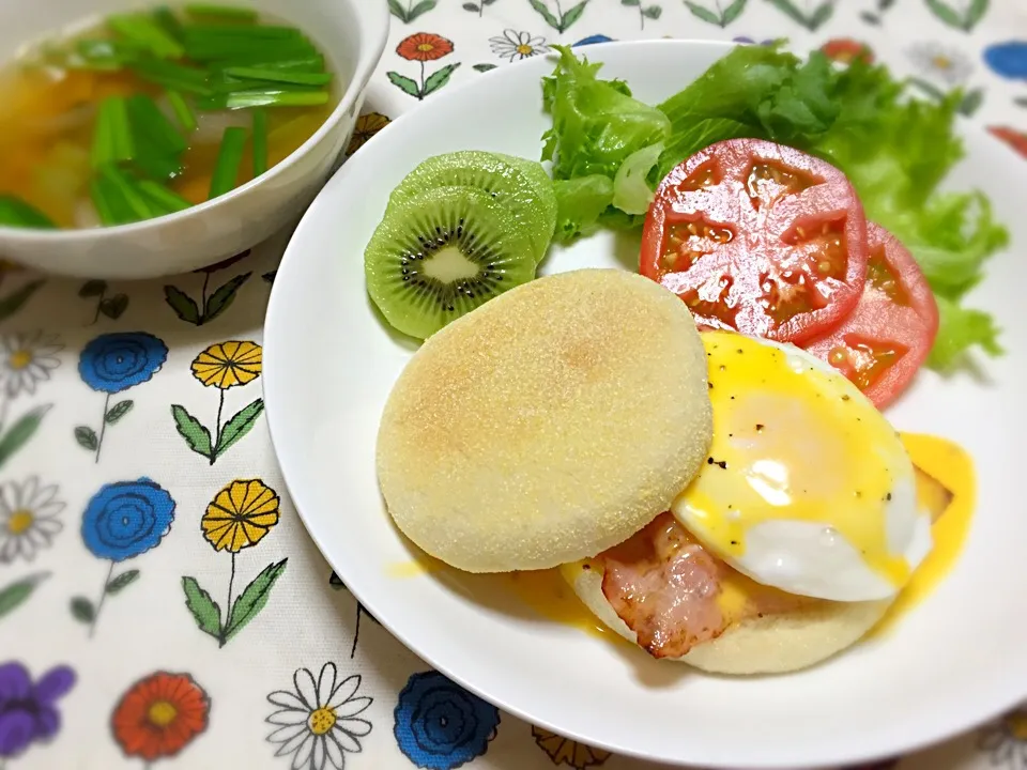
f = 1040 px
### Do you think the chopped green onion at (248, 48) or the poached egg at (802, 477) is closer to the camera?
poached egg

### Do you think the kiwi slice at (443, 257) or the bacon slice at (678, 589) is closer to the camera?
bacon slice

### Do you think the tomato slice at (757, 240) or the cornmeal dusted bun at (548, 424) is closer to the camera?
cornmeal dusted bun

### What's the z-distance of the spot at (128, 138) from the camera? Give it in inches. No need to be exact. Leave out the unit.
13

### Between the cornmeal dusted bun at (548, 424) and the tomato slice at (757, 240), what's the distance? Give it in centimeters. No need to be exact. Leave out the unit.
10

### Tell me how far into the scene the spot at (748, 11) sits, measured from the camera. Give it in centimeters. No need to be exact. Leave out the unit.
41

